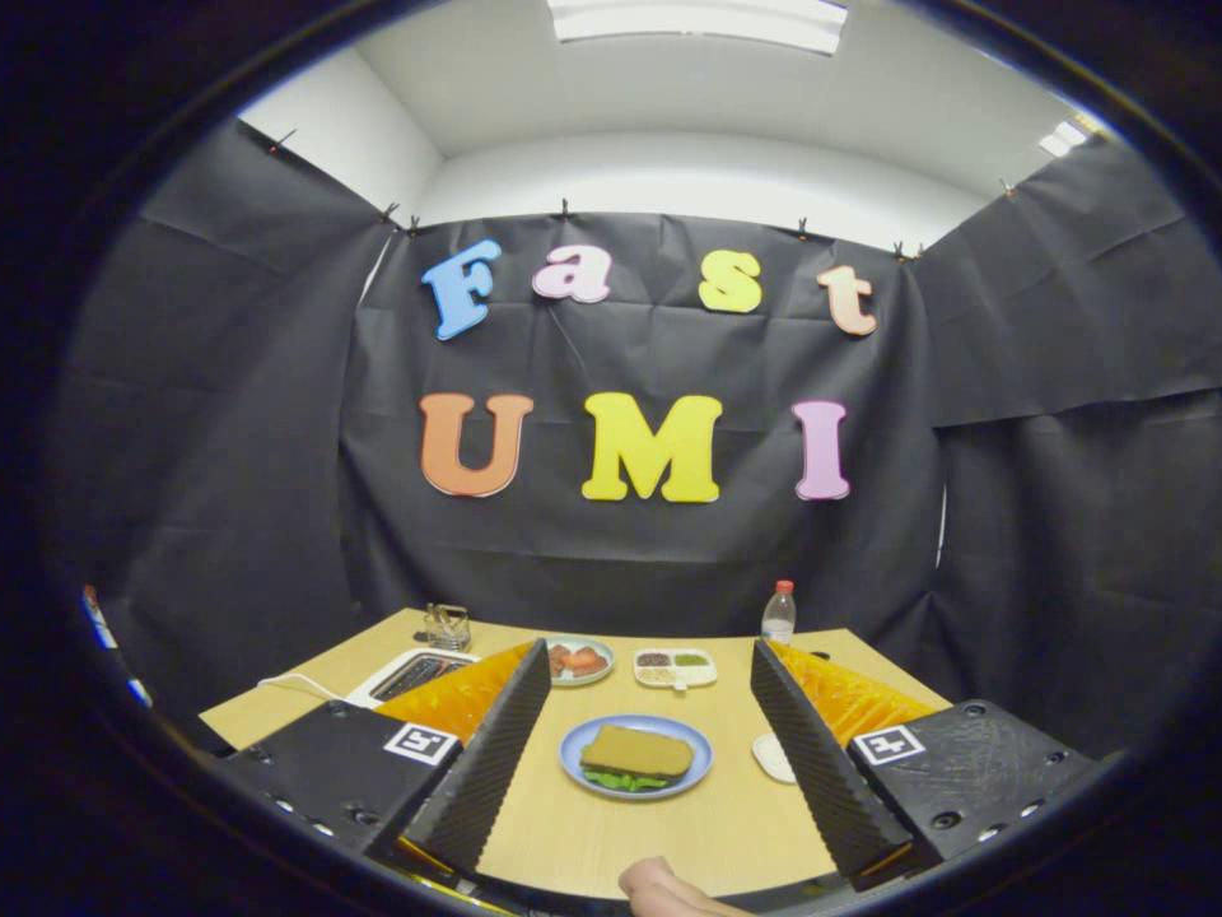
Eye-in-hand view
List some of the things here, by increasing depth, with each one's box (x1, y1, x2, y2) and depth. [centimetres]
- sandwich: [580, 725, 694, 792]; 38.8 cm
- blue plate: [560, 714, 713, 800]; 42.0 cm
- white divided tray: [633, 647, 718, 692]; 68.8 cm
- plastic bottle: [761, 579, 796, 644]; 70.2 cm
- plate of red food: [546, 636, 615, 686]; 70.2 cm
- orange letter: [420, 394, 533, 497]; 100.2 cm
- blue letter: [421, 239, 502, 341]; 101.7 cm
- pink letter: [533, 246, 612, 303]; 106.3 cm
- yellow letter: [582, 392, 723, 503]; 108.1 cm
- pink letter: [792, 401, 849, 501]; 108.8 cm
- yellow letter: [699, 250, 761, 313]; 109.9 cm
- orange letter: [816, 266, 877, 336]; 111.6 cm

